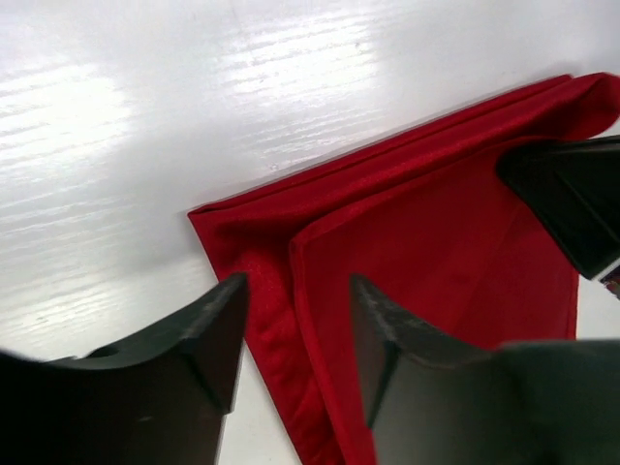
Where along the depth axis is the spot at pixel (250, 83), counting from the camera in mm? Roughly is fine. 160mm.
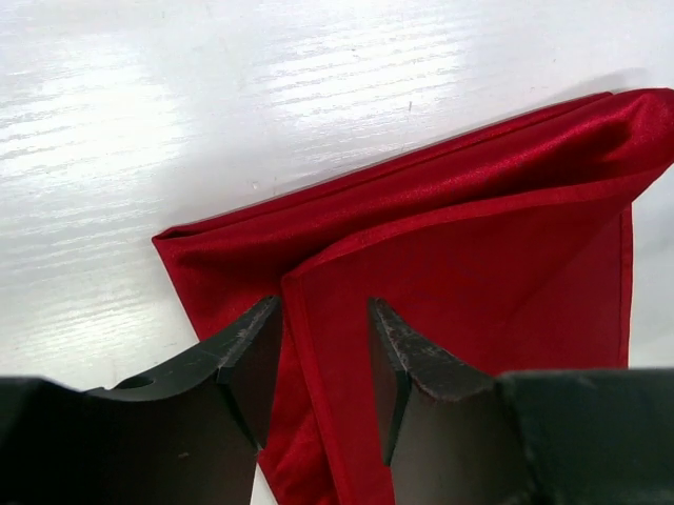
Where along the depth axis is the spot at pixel (4, 223), counting from the camera in mm? Roughly is fine. 150mm.
